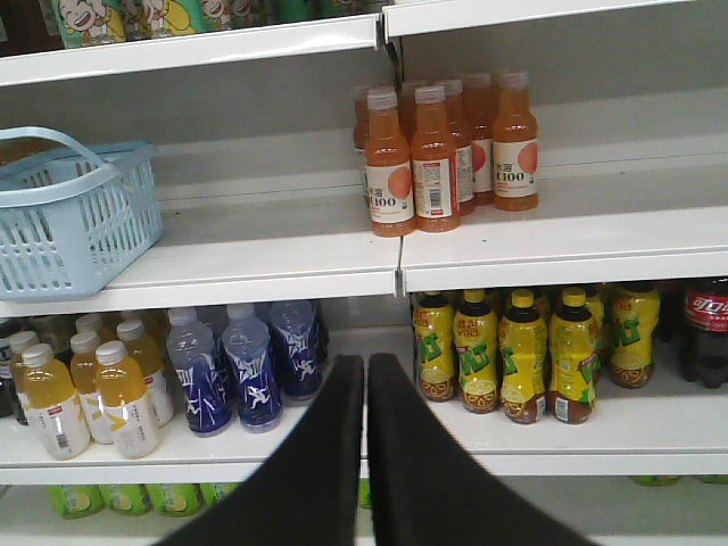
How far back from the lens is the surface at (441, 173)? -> 769 mm
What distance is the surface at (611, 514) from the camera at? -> 982 mm
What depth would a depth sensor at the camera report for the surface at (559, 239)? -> 730 mm
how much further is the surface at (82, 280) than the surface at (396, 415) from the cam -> 628 mm
